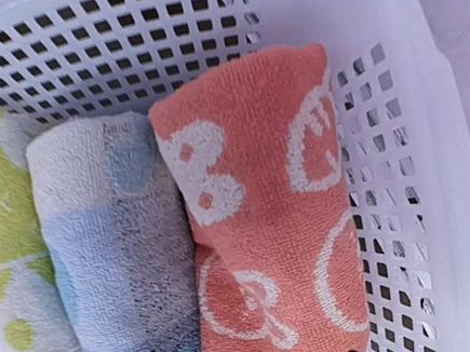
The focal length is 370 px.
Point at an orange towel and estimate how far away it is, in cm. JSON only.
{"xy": [246, 134], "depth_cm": 12.5}
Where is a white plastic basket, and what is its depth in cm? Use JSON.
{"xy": [103, 30], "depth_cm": 13.8}
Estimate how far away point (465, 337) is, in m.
0.10
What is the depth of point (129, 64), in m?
0.16
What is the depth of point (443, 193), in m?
0.11
